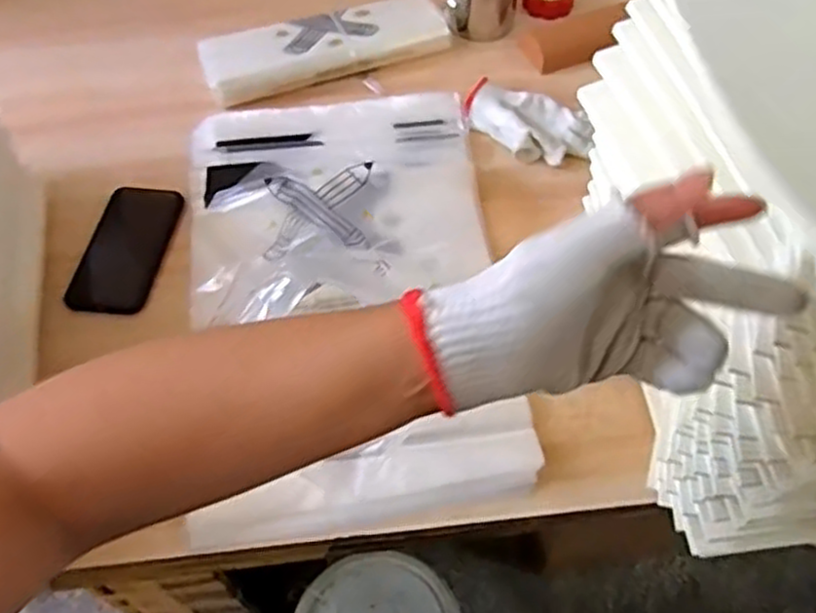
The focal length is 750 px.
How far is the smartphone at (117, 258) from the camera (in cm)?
76.3
